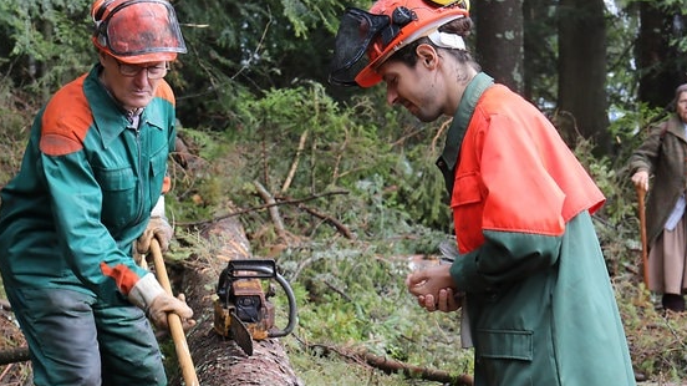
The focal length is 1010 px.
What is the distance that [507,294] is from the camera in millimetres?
3008

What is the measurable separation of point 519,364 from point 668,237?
6.11m

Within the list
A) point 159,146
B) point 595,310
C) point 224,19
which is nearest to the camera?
point 595,310

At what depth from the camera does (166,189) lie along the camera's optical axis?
4.73m

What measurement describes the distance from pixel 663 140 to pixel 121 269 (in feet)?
20.3

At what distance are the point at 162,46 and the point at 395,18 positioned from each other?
1102mm

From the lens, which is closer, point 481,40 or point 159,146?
point 159,146

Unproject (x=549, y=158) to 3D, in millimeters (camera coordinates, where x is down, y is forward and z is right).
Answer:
(-101, 2965, 608)

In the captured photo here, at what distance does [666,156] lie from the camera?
8673 mm

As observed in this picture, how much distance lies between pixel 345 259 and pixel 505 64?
179 inches

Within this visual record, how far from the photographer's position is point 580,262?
9.72 ft

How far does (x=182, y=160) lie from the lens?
27.0 ft

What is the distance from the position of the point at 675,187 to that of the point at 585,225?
19.6 feet

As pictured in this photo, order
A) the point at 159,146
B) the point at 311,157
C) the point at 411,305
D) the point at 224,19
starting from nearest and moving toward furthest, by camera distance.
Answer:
the point at 159,146, the point at 411,305, the point at 311,157, the point at 224,19

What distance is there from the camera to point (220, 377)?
14.8 feet

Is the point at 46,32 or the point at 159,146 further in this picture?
the point at 46,32

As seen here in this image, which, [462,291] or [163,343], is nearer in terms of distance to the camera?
[462,291]

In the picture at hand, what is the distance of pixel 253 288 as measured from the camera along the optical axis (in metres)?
4.39

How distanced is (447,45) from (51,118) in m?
1.62

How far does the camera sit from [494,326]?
302 centimetres

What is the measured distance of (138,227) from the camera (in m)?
4.29

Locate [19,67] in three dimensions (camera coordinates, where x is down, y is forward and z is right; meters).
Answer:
(-1.70, 13.94, -4.41)

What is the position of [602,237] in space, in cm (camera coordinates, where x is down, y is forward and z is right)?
(43, 974, 252)
